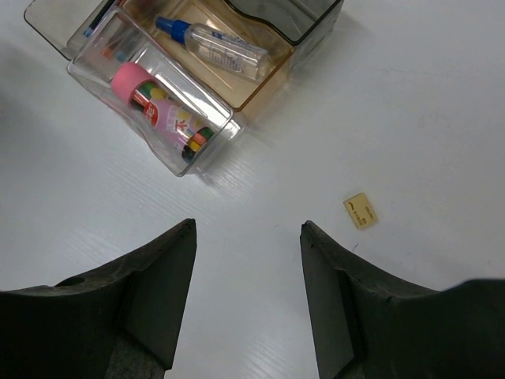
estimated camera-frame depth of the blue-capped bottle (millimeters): 326
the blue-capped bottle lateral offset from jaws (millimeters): left 26
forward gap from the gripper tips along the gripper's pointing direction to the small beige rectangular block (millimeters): 112
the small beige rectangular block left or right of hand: right
